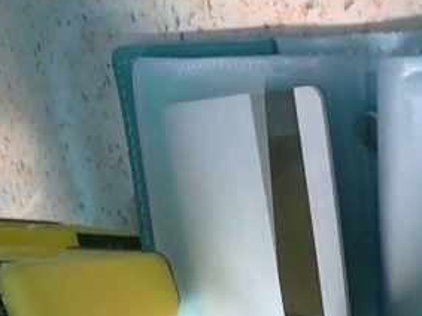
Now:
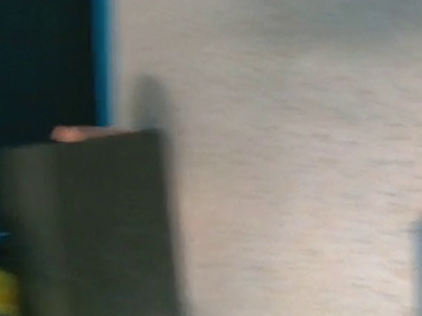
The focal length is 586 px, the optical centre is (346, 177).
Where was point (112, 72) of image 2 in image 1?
out of view
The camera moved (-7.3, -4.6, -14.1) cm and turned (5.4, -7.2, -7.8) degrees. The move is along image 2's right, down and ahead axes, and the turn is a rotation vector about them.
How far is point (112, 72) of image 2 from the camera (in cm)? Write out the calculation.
In image 1: out of view, so can't triangulate
Estimated depth: about 64.2 cm
